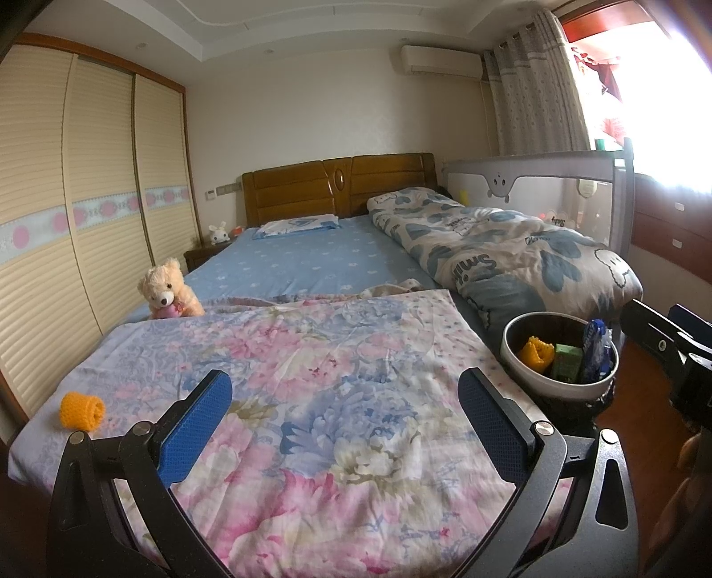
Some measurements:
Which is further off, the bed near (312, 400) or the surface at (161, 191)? the surface at (161, 191)
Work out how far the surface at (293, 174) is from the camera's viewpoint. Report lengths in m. 2.289 metres
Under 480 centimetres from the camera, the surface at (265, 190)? yes
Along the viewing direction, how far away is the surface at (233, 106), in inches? 81.6 inches
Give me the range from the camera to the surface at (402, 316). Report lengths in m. 0.495 metres
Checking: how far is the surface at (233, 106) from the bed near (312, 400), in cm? 280.9 centimetres
